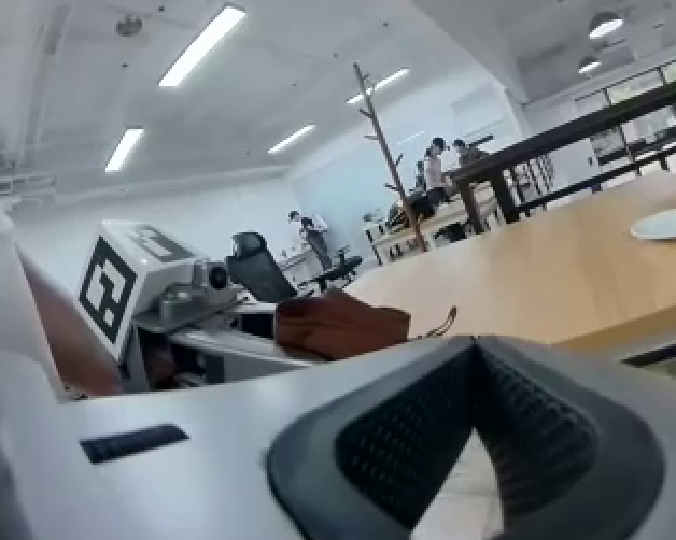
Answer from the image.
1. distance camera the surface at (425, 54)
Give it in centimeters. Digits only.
479.5
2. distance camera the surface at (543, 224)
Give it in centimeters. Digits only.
78.0
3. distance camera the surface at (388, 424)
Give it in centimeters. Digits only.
8.2
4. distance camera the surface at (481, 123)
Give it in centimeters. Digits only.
481.3
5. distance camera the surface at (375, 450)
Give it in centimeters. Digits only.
8.0
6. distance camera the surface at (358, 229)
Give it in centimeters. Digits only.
610.5
